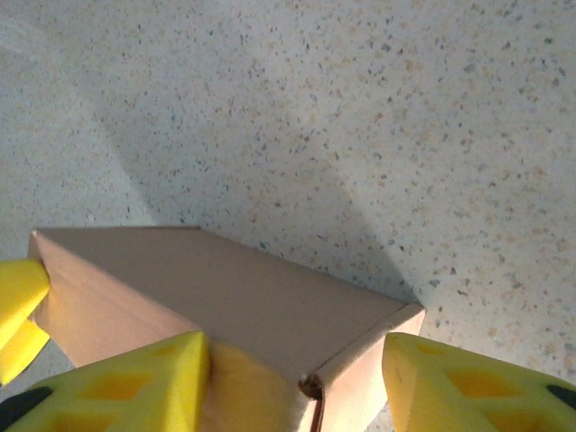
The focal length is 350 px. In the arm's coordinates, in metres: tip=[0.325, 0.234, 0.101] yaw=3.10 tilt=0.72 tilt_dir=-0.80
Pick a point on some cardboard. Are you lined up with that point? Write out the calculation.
Cardboard: pixel (130, 288)
Where the gripper would land if it went straight down: (294, 350)
Offset right in the image: about -0.053 m
Offset up in the image: about 0.014 m
Image right, in the arm's axes = (cos(yaw), sin(yaw)) = (cos(3.10), sin(3.10)) = (-0.999, 0.042)
Image up, in the arm's axes = (-sin(yaw), cos(yaw)) = (-0.042, -0.999)
Move = offset right * image right + offset up * image up = -0.053 * (-0.999, 0.042) + 0.014 * (-0.042, -0.999) = (0.052, -0.016) m
Goal = tip + move = (0.325, 0.234) + (0.052, -0.016) = (0.377, 0.218) m
Distance to move = sqrt(0.052^2 + (-0.016)^2) = 0.054 m
Lined up (within 0.02 m)? 0.054 >= 0.02, so no
